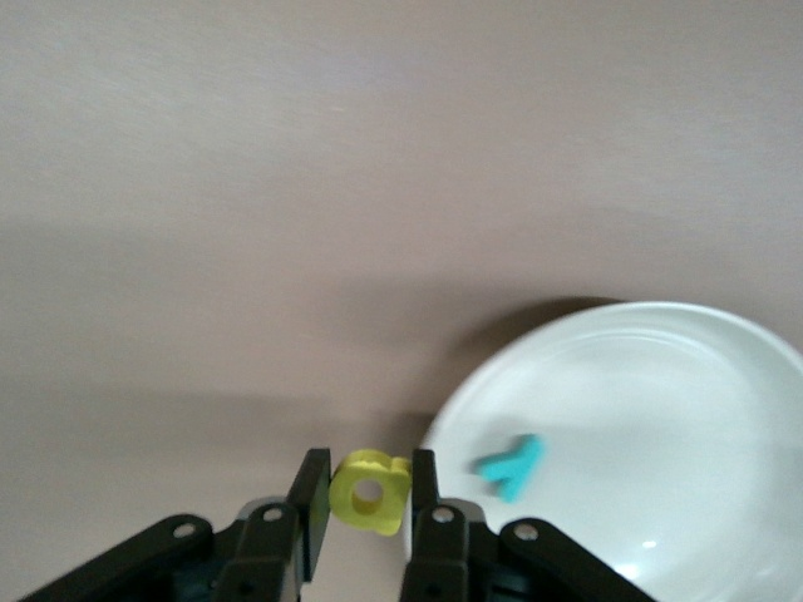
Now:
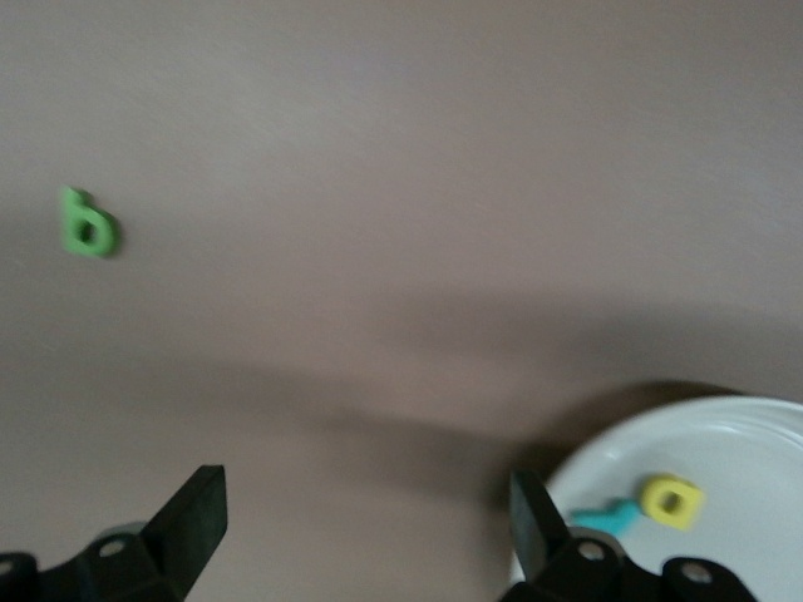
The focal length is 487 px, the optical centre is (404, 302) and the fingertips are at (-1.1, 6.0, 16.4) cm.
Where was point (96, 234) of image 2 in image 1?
out of view
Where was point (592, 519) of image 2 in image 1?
[497, 465]
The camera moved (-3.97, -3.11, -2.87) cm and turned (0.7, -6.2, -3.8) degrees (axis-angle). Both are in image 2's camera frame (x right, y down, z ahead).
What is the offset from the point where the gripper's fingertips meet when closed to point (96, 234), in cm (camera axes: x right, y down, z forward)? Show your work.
Same point in image 1: out of view, so can't triangulate
Depth ≈ 24.8 cm
Right of the camera ≈ -15.9 cm
Down from the camera ≈ -3.5 cm
Offset = (right, down, depth) - fingertips = (-15.9, -3.5, 24.8) - (-1.1, 6.0, 16.4) = (-14.8, -9.5, 8.4) cm
Between the fingers? no
